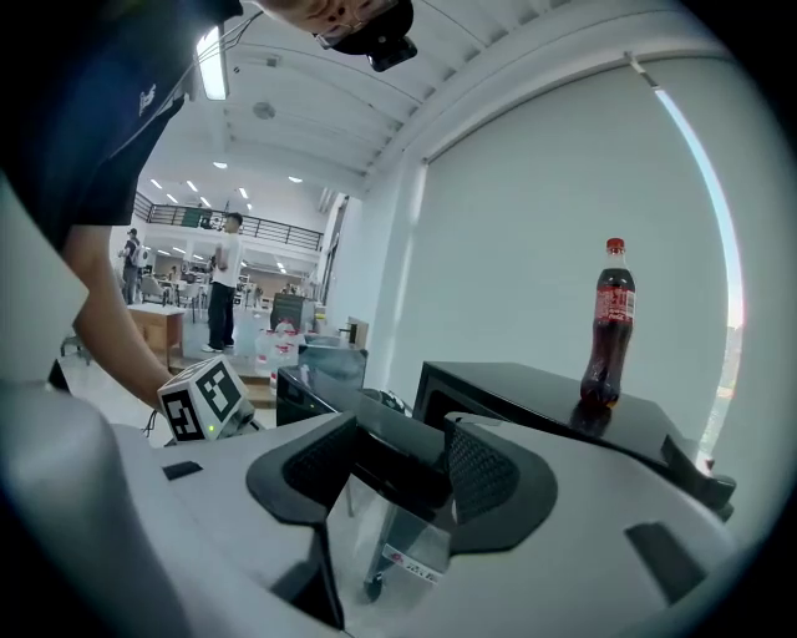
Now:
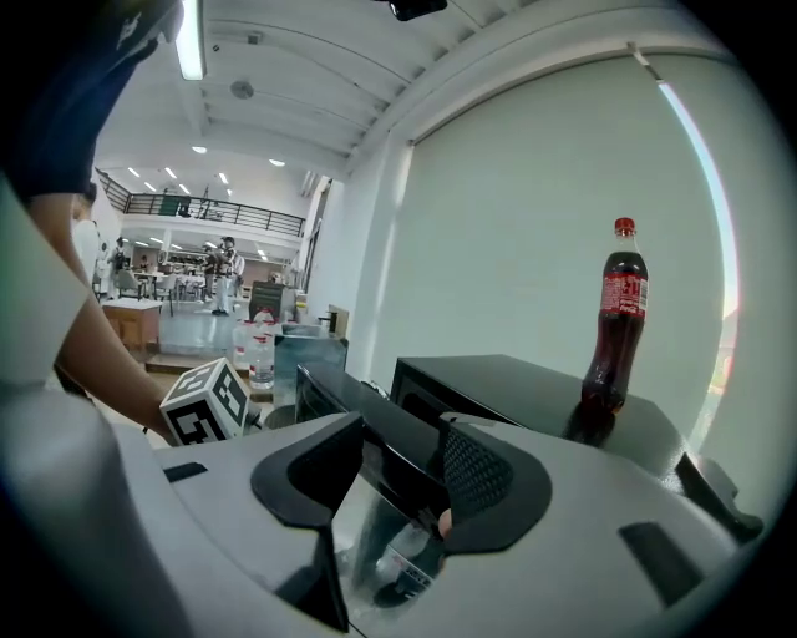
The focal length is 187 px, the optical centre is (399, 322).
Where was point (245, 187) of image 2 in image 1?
[265, 202]
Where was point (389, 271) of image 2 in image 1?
[406, 284]
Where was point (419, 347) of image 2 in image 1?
[436, 357]
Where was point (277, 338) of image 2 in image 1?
[300, 347]
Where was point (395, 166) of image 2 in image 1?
[411, 184]
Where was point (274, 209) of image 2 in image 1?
[293, 224]
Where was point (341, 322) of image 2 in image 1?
[361, 333]
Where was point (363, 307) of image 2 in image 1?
[382, 319]
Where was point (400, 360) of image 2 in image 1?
[426, 364]
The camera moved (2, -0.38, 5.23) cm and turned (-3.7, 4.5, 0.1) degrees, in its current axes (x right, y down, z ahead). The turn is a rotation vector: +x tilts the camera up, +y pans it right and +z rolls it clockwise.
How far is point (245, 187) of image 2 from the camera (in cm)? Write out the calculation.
Same point in image 1: (265, 202)
Lens distortion: too large to triangulate
Depth ≈ 388.0 cm
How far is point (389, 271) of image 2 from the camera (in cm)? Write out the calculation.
Same point in image 1: (406, 284)
Lens distortion: small
With the camera's turn undone = (406, 284) rotated by (3.7, -4.5, -0.1) degrees = (391, 271)
Shift in x = 391 - 389 = 2 px, too small to triangulate
Depth ≈ 137.0 cm
